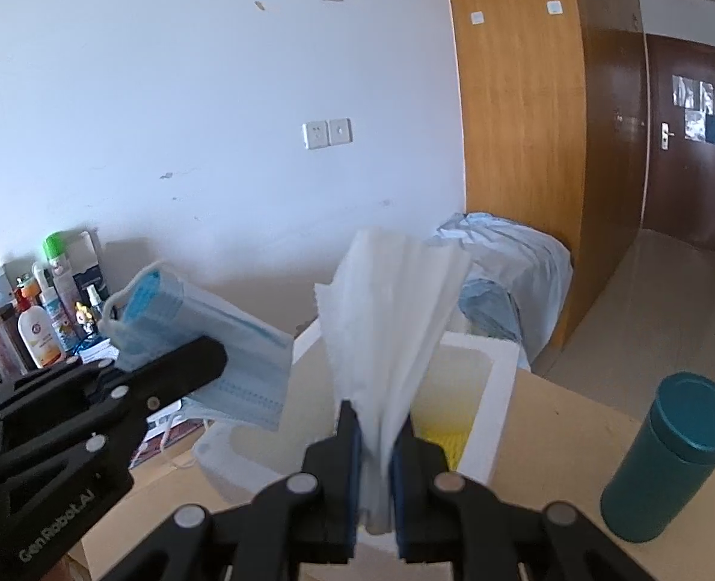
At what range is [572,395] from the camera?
39.6 centimetres

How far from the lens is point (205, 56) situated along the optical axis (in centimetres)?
78.6

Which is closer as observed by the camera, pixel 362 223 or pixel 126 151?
pixel 126 151

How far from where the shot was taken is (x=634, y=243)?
8.520 ft

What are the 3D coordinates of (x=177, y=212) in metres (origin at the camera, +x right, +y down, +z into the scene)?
(-0.480, -0.215, 0.886)

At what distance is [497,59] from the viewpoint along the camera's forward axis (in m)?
1.25

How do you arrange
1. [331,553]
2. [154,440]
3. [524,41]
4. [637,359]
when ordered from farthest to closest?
[637,359], [524,41], [154,440], [331,553]

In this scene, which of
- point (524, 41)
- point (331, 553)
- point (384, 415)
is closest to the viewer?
point (331, 553)

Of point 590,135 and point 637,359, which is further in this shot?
point 637,359

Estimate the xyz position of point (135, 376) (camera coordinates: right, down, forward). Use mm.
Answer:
(-81, 30, 114)

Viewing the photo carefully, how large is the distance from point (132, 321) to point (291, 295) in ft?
3.62

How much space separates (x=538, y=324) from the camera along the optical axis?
132.4 cm

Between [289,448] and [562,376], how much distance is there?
1.51 m

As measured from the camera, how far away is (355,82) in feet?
3.66

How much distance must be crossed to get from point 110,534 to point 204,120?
3.075 feet

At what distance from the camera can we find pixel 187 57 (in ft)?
2.48

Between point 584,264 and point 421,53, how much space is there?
3.823ft

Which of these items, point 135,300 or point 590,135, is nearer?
point 135,300

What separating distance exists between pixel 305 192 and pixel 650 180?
3429 millimetres

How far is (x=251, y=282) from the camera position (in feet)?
3.60

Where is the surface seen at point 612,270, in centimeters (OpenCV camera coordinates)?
(175.7, -17.1, 211.1)

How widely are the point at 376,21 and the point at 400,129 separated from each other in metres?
0.44

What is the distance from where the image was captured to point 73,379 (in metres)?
0.12
